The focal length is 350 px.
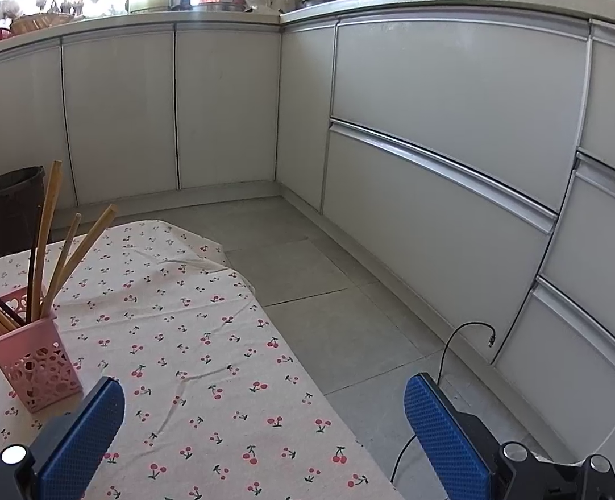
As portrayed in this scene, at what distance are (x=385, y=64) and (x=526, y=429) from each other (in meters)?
0.88

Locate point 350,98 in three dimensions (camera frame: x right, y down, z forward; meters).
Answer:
(0.128, -0.425, 0.914)

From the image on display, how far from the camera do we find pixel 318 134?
1.10 m

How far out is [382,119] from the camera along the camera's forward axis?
820mm

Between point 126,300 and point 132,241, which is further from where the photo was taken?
point 132,241

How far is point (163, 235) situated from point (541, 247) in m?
0.65

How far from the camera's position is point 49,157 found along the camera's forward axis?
3.179ft

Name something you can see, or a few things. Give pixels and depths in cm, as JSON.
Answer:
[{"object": "grey floor tiles", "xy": [328, 317], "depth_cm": 84.3}]

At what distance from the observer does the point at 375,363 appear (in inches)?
28.39

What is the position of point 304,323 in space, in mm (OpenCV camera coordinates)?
(-6, 173, 819)

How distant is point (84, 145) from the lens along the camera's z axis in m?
1.02

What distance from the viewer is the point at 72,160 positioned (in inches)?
40.20

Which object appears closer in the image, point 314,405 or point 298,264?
point 314,405

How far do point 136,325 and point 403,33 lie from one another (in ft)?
2.58

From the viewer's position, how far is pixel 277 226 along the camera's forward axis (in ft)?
4.18

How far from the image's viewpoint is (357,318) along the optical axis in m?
0.85

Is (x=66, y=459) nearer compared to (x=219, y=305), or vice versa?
(x=66, y=459)

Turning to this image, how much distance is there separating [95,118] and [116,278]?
0.88 metres
